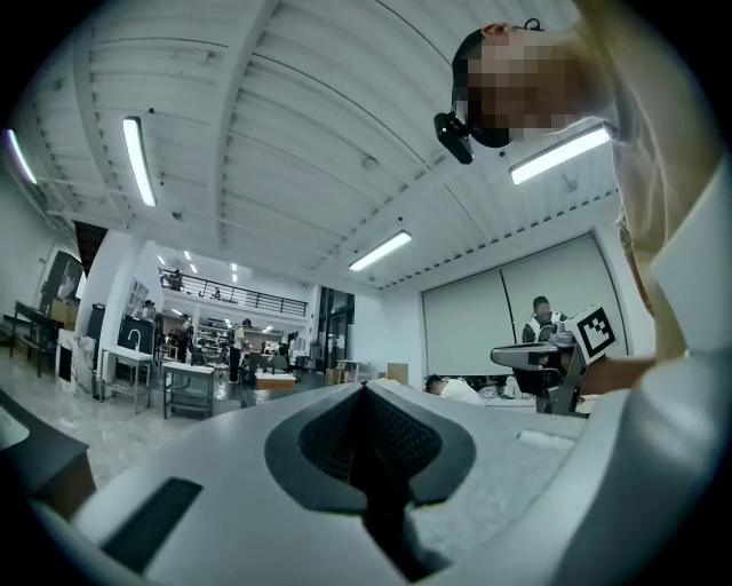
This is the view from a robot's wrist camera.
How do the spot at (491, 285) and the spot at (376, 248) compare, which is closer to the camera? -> the spot at (376, 248)
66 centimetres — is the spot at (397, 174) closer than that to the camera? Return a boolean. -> false
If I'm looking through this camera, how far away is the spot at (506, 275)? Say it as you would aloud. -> two hundred fifty-nine centimetres
